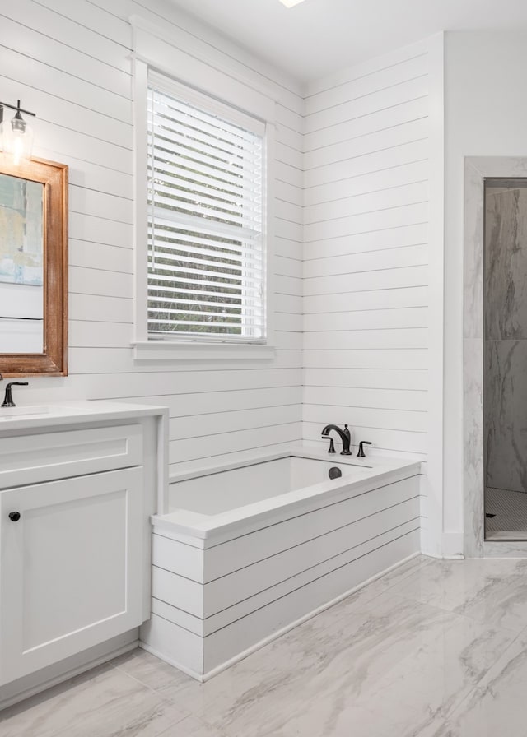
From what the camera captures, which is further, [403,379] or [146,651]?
[403,379]

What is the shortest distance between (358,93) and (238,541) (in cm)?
268

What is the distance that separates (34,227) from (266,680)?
6.02 ft

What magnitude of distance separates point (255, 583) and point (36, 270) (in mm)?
1449

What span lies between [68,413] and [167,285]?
1056 mm

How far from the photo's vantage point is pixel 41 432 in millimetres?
1768

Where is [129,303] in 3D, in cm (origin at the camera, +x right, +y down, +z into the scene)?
(-61, -30, 261)

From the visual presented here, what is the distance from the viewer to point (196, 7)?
2799 millimetres

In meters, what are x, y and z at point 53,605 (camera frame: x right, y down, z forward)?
(-0.64, 0.73, 1.77)

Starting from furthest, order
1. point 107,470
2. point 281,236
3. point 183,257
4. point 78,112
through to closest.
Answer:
point 281,236, point 183,257, point 78,112, point 107,470

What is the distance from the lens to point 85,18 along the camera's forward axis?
243cm

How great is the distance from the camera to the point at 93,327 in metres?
2.46

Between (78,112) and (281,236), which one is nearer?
(78,112)

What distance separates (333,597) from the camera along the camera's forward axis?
2482 mm

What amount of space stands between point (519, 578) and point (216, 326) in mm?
1936

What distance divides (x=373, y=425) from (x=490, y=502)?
1228mm

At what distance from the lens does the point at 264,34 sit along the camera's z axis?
3062 millimetres

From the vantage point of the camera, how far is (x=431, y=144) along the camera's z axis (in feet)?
10.1

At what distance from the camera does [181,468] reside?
285cm

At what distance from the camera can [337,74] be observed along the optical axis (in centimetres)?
347

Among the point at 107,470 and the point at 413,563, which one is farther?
the point at 413,563

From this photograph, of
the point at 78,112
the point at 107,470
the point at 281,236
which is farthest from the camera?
the point at 281,236

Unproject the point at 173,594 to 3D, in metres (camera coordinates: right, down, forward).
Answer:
(-0.31, 0.78, 1.99)
